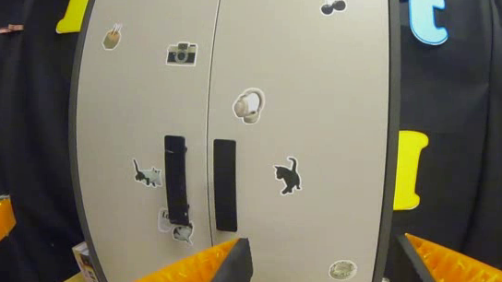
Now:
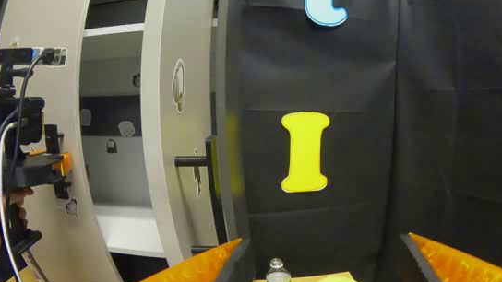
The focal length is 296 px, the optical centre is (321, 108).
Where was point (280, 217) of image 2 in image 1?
hidden
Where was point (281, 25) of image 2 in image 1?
hidden
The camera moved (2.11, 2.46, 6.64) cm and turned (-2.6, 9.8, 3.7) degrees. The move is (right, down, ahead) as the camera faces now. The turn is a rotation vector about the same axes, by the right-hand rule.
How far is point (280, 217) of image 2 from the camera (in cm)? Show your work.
In image 1: hidden, so can't triangulate
Depth by eye ≈ 107.8 cm
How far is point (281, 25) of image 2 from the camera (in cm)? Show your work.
In image 1: hidden, so can't triangulate
Depth by eye ≈ 105.2 cm
